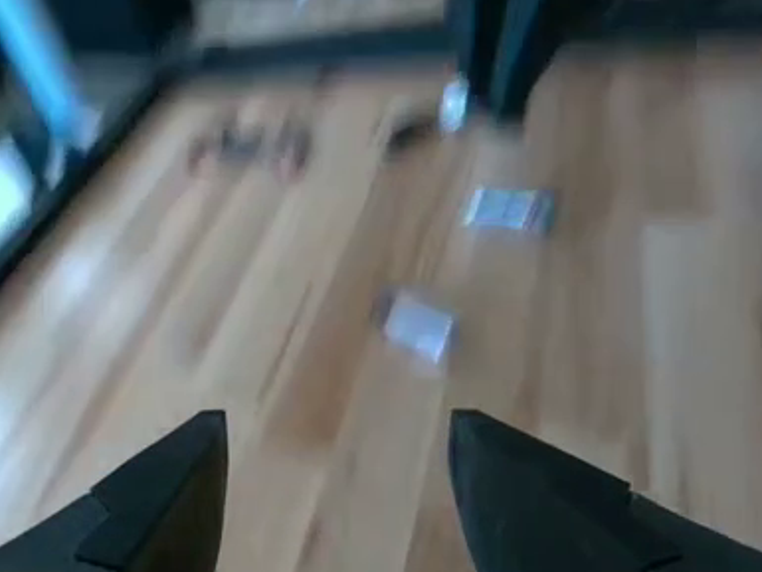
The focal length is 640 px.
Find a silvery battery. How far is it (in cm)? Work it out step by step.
Pixel: (503, 208)
Edge pixels: (467, 206), (554, 213)
Size in the image = sqrt((554 - 467)^2 + (213 - 206)^2) = 87 px
Actual size: about 5.0 cm
Depth = focal length * actual size / size in the image = 640 * 5.0 / 87 = 36.8 cm
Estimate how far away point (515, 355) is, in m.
0.310
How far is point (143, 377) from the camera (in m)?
0.364
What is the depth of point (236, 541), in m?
0.280
